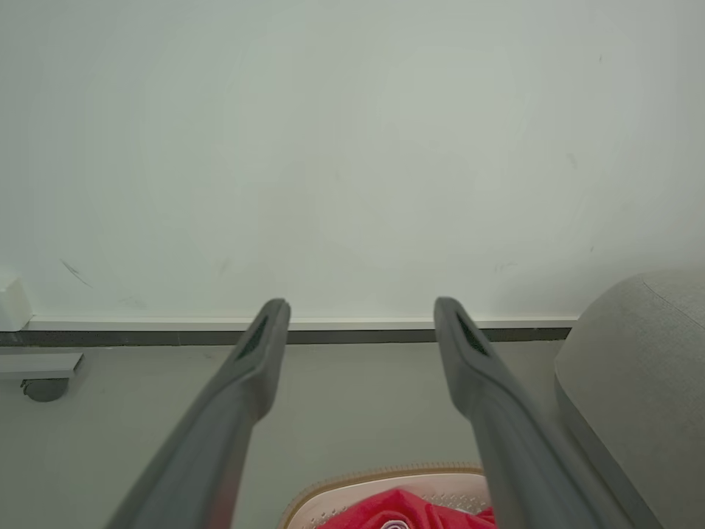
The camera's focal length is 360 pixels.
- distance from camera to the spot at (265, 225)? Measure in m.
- Approx. 0.642 m
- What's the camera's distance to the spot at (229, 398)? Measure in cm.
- Approx. 7.3 cm
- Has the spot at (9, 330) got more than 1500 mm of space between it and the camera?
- No
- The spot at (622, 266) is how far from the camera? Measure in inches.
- Approx. 31.4 in
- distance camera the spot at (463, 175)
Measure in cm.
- Approx. 64.3 cm
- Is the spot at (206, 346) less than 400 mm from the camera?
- No
